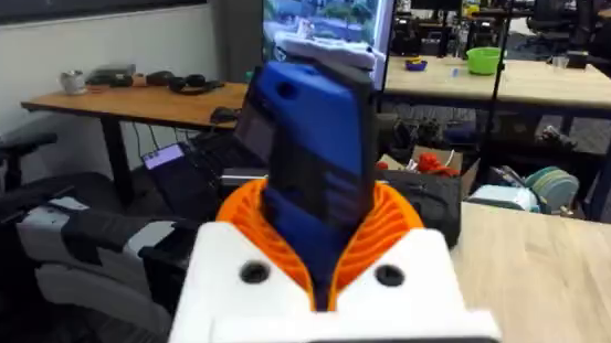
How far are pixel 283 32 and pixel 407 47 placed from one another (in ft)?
4.558

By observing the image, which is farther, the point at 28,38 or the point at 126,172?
the point at 126,172

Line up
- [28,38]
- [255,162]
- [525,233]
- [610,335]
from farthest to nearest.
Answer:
[28,38] → [255,162] → [525,233] → [610,335]

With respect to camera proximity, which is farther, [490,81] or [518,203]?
[490,81]

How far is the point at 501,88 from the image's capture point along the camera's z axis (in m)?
2.022

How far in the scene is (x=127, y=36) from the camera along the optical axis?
2600 millimetres

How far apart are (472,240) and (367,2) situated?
96.5 cm

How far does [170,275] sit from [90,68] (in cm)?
242.5

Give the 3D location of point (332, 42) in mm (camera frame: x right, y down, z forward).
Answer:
(101, -494, 1527)

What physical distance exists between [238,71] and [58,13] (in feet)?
4.938

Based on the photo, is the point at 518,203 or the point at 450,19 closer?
the point at 518,203

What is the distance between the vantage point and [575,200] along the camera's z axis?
2041mm

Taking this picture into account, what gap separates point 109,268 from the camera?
429 millimetres

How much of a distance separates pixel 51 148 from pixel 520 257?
2380 mm

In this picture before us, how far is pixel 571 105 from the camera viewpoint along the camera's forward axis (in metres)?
1.849

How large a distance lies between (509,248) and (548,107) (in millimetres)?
1476

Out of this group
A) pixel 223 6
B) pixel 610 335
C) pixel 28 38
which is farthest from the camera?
pixel 223 6

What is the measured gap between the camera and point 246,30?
327.3cm

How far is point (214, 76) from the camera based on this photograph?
3.490m

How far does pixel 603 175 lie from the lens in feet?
6.433

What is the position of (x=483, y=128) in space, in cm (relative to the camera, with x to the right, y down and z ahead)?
(121.7, -29.6, 274.9)

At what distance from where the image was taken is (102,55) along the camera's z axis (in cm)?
244.8

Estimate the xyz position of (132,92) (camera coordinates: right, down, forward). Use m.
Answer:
(-0.881, -0.405, 2.049)
